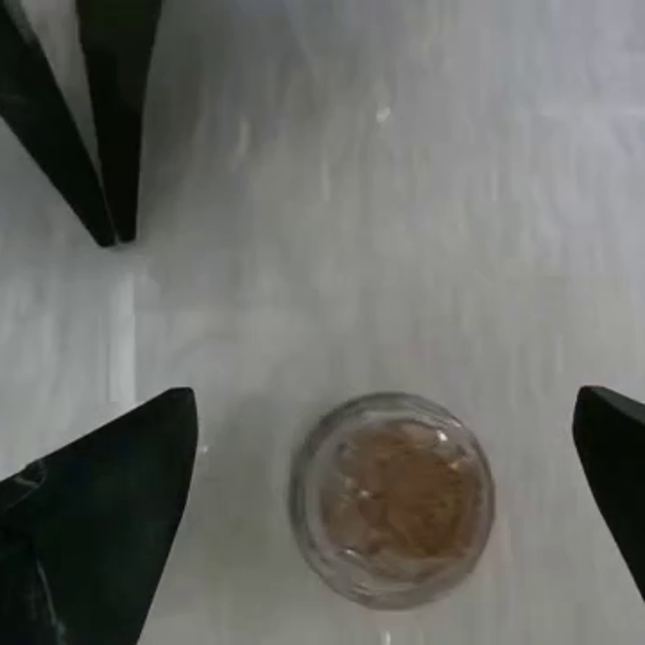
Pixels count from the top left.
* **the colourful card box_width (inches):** not visible
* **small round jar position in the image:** (391, 497)
